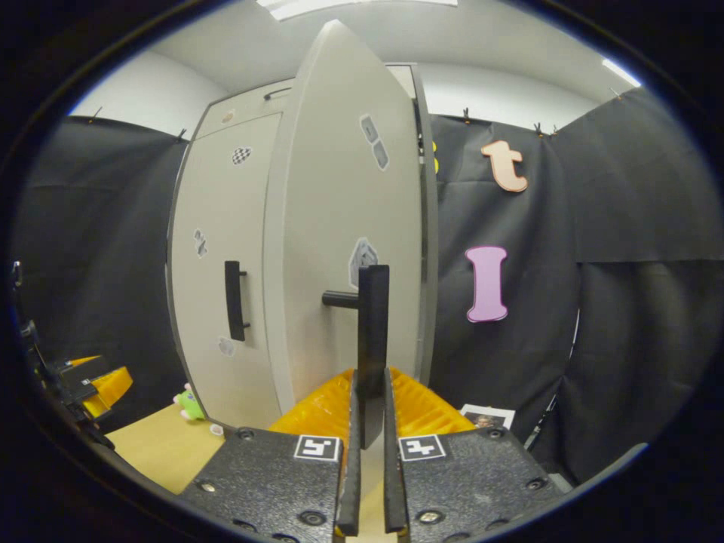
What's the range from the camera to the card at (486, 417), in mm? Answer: 412 mm
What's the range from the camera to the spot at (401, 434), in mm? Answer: 71 mm
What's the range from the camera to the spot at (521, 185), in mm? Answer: 667 mm
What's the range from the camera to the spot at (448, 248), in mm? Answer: 719 mm
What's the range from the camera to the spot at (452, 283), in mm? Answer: 711 mm
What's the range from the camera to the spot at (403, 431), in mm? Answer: 74 mm
